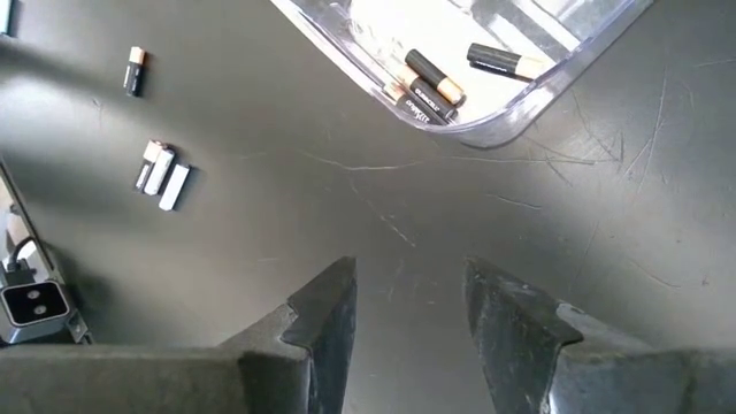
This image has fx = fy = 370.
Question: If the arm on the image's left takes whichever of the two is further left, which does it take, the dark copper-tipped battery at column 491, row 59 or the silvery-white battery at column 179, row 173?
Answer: the silvery-white battery

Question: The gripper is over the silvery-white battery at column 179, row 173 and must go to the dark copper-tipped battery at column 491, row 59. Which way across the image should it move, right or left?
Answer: right

